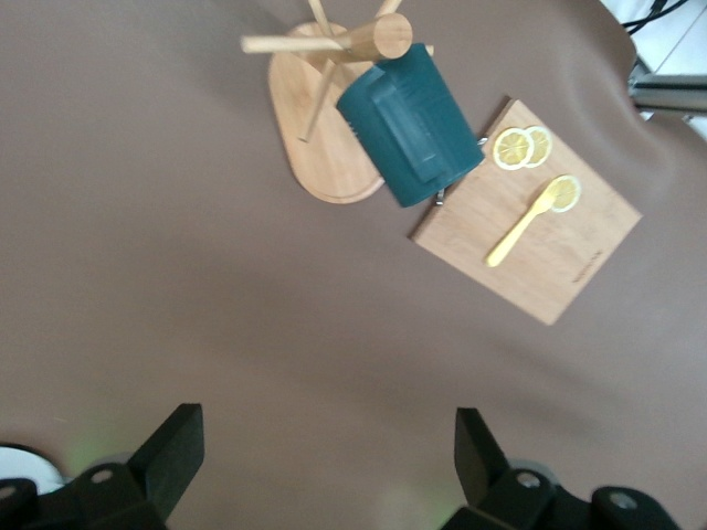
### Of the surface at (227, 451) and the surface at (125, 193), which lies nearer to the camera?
The surface at (125, 193).

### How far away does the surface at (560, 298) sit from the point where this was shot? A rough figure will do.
74 cm.

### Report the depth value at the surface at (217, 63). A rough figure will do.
49 cm.

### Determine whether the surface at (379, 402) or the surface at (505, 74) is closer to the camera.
The surface at (505, 74).

